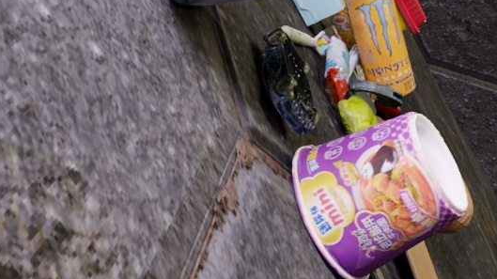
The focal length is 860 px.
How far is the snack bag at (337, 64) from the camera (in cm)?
95.0
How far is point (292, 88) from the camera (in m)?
0.680
